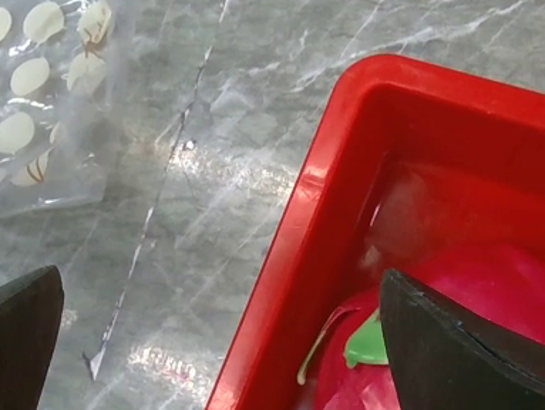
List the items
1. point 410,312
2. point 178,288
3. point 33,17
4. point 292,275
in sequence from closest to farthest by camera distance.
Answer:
1. point 410,312
2. point 292,275
3. point 178,288
4. point 33,17

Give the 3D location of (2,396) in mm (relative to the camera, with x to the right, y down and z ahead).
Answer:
(-55, 39, 110)

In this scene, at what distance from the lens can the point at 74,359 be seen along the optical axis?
320 millimetres

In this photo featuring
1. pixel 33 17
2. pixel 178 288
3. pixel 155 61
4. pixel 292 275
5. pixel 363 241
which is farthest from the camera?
pixel 33 17

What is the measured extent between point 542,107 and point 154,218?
0.207 metres

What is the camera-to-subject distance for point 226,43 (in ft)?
1.082

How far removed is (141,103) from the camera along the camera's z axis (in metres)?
0.336

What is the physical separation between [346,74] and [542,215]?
12.1 cm

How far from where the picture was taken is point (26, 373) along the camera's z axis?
0.121 m

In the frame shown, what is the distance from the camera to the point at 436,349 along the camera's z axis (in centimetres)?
10.9

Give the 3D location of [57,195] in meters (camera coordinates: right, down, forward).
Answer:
(-0.134, -0.006, 0.340)

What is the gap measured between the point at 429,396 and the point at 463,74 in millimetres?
143

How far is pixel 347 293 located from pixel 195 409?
0.342 feet

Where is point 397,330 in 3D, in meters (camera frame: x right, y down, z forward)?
(0.030, 0.030, 0.135)

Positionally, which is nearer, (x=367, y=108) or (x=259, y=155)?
(x=367, y=108)

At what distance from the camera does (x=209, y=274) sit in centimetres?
31.0

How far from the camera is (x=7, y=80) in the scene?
0.363 metres

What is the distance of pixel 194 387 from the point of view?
30.1 centimetres

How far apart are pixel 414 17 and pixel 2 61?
0.871 ft

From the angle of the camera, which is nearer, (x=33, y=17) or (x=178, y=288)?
(x=178, y=288)

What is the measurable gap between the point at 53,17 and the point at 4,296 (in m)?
0.299

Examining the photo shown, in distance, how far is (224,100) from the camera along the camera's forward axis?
324 mm
